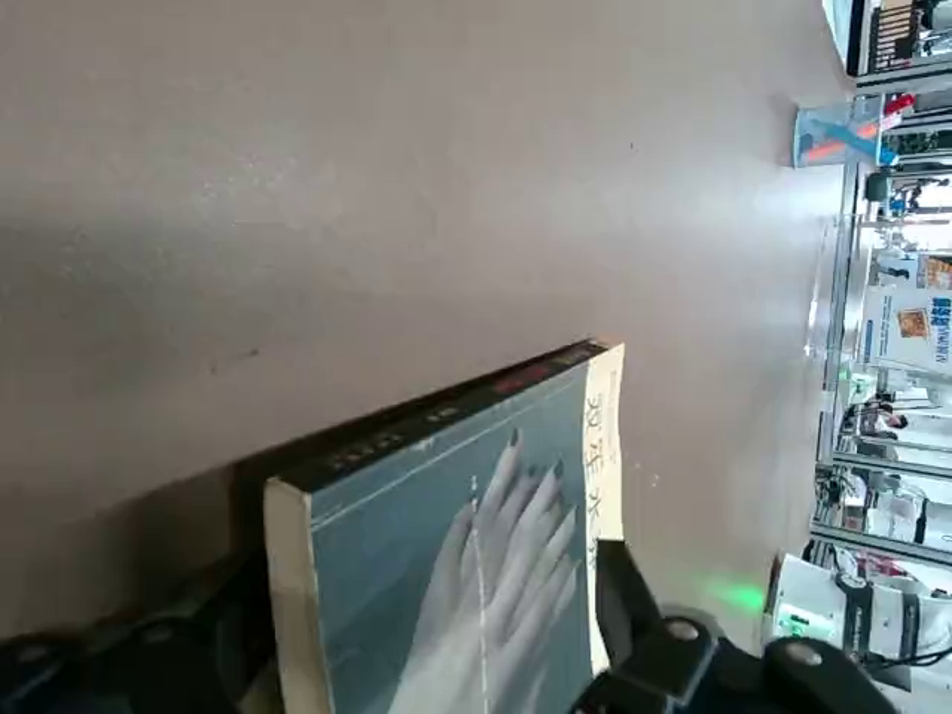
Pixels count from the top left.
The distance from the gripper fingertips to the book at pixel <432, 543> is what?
0.2 in.
